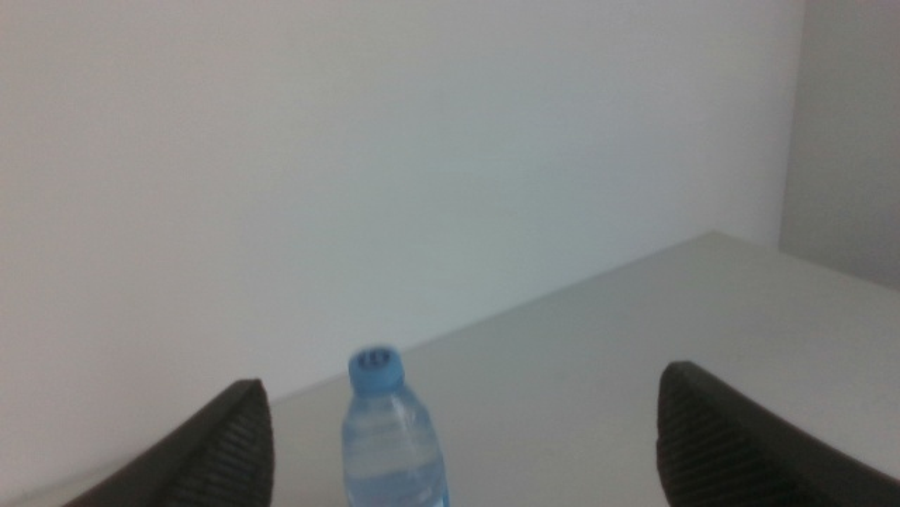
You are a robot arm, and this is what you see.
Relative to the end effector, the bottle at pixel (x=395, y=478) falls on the left.
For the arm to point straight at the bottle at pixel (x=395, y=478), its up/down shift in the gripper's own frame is twenty centimetres down.
